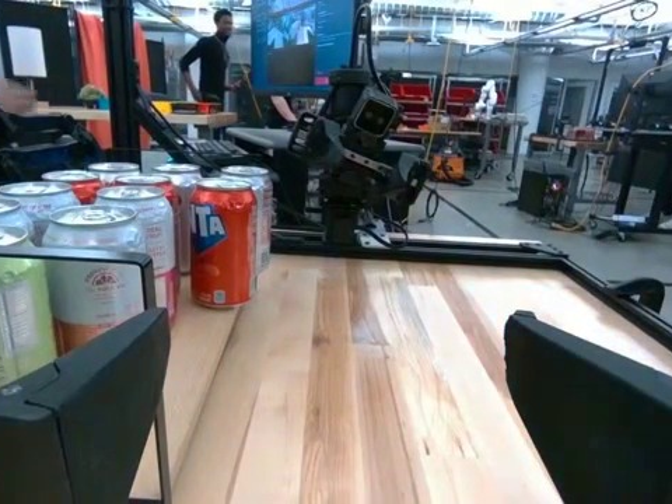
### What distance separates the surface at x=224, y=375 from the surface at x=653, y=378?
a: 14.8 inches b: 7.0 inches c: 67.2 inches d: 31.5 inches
a

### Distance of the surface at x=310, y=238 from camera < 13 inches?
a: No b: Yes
a

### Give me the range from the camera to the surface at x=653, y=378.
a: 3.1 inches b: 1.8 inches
a

